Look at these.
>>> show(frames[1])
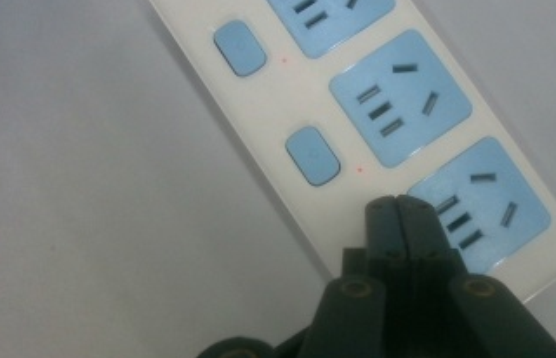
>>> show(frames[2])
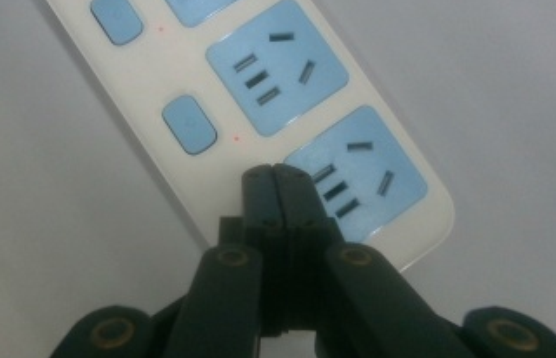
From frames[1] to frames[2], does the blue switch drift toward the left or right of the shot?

Left.

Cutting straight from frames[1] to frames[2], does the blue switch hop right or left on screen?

Left.

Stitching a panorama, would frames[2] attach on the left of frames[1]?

No.

